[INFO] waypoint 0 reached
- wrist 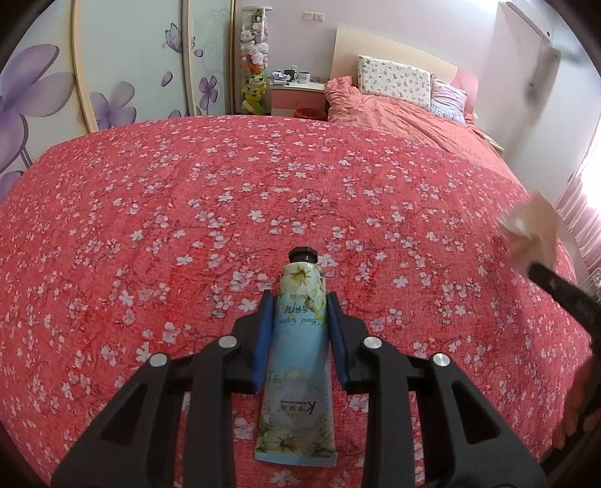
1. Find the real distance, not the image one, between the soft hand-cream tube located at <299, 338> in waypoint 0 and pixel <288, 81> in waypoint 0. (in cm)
191.0 cm
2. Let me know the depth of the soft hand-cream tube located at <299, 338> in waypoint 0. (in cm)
9.8 cm
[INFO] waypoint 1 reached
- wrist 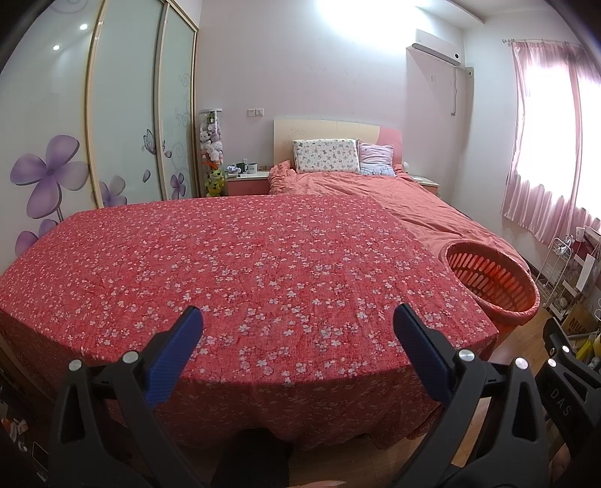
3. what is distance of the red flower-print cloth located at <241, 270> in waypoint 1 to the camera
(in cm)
34.0 cm
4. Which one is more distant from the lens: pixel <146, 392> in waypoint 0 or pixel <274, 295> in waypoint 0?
pixel <274, 295> in waypoint 0
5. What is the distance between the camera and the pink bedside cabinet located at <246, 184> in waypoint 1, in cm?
209.7 cm
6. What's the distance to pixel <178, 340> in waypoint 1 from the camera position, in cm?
8.3 cm
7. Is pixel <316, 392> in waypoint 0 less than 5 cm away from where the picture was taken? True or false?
false
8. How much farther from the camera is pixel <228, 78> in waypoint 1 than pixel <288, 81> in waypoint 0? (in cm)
38.8 cm
